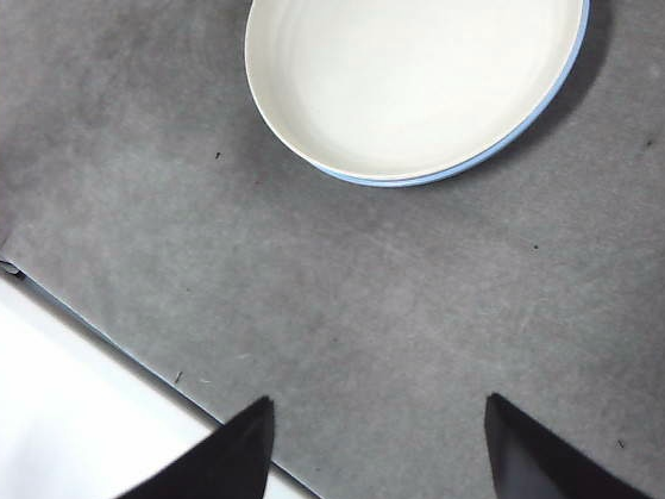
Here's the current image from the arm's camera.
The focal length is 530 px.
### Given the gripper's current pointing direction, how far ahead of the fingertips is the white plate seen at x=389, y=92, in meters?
0.257 meters

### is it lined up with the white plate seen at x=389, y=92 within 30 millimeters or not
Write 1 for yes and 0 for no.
0

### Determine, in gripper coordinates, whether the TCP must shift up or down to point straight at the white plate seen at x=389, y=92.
up

